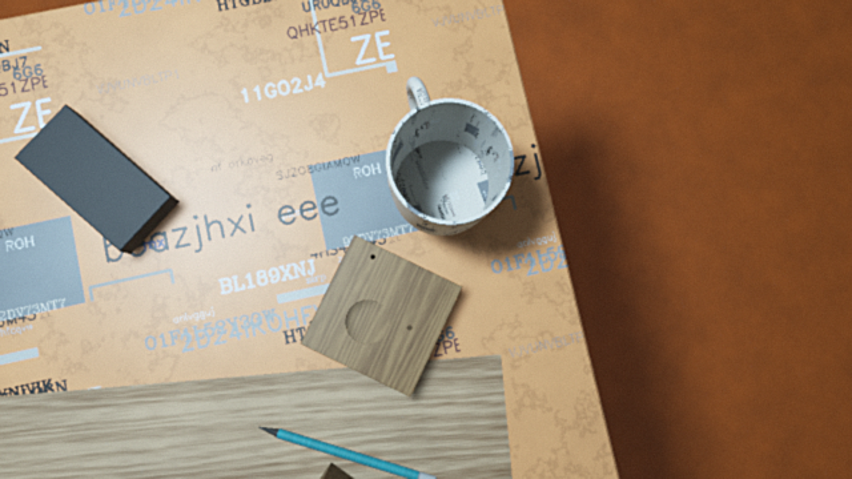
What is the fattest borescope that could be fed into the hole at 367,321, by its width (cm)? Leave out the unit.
3.4

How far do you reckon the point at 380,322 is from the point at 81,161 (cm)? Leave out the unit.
26.3

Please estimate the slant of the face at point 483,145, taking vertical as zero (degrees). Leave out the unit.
3

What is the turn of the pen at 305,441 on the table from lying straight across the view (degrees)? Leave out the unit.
17

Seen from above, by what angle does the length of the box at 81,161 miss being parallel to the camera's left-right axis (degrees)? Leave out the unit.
41

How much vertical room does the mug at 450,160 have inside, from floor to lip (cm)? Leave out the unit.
9.6

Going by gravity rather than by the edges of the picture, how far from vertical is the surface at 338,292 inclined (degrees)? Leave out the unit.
90

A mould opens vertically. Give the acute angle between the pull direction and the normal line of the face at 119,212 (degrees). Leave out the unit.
0

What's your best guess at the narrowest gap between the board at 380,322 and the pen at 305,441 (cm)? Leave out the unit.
5.3

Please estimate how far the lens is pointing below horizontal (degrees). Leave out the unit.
83

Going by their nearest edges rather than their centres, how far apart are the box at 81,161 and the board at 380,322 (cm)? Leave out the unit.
13.9

